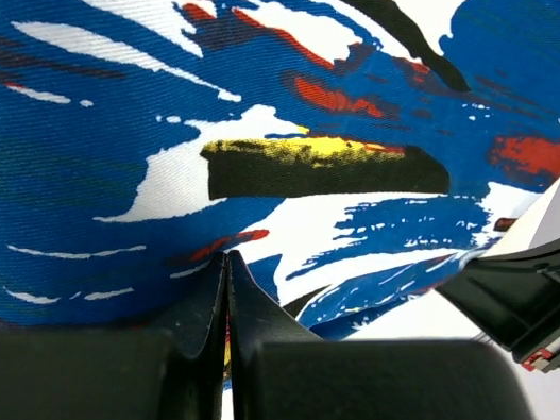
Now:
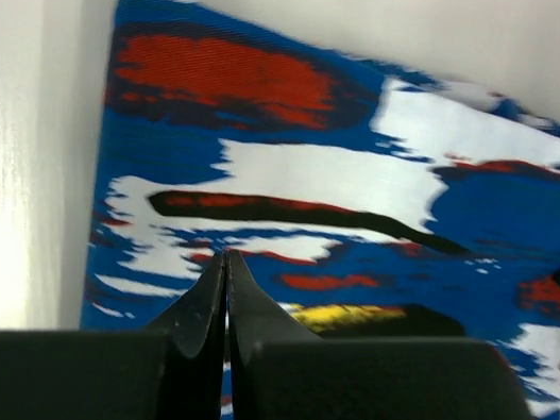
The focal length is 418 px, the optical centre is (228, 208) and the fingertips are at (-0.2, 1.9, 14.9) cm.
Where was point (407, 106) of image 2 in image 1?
out of view
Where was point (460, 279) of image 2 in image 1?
[453, 123]
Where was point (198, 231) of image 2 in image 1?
out of view
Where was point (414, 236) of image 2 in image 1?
[426, 55]
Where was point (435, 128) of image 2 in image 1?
out of view
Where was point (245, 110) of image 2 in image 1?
out of view
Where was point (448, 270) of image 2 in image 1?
[446, 111]
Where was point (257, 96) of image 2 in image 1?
out of view
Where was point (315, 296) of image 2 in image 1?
[323, 118]
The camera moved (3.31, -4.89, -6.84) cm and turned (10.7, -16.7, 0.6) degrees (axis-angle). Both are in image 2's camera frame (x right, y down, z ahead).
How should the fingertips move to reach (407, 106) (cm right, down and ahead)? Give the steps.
Same point in image 1: out of view, so can't triangulate
Depth by eye ≈ 18.6 cm
Right of the camera = (x − centre x) × depth ÷ focal length = (407 − 228) × 18.6 ÷ 418 = 8.0 cm
Down from the camera = (y − centre y) × depth ÷ focal length = (106 − 208) × 18.6 ÷ 418 = -4.5 cm
Offset = (right, down, depth) − fingertips = (8.0, -4.5, 18.6) − (-0.2, 1.9, 14.9) = (8.2, -6.4, 3.7) cm
If I closed now, would that point be between the fingertips? no
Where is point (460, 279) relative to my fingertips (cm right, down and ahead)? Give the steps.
Same point in image 1: (453, 123)
Lens distortion: small
Corrected for the turn = (453, 123) rotated by (-10.7, 16.7, -0.6) degrees = (636, 189)
Parallax in x = 636 − 460 = 176 px
Pixels from centre = 636 − 228 = 408 px
Depth = (focal length × move right − pixels from centre × move ahead) ÷ parallax = (418 × 3.31 − 408 × (-6.84)) ÷ 176 = (1383.58 − (-2790.72)) ÷ 176 = 4174.3 ÷ 176 = 23.7 cm
Right of the camera ≈ 13.3 cm
Down from the camera ≈ 4.1 cm
Offset = (right, down, depth) − fingertips = (13.3, 4.1, 23.7) − (-0.2, 1.9, 14.9) = (13.5, 2.2, 8.8) cm
If I closed now, would that point be between the fingertips? no
